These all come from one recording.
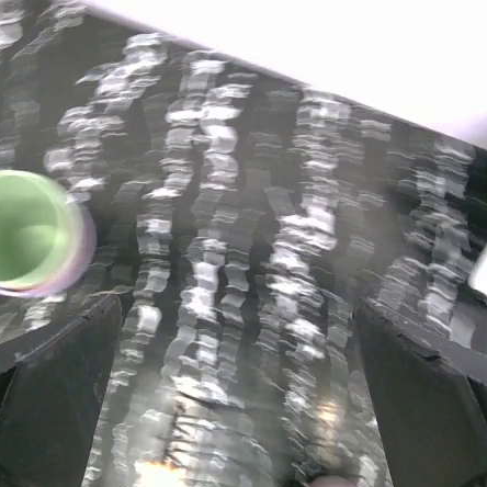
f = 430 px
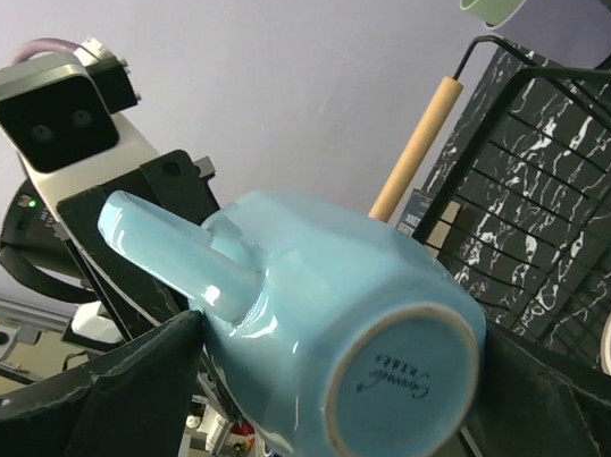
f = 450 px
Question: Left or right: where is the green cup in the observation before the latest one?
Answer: Left

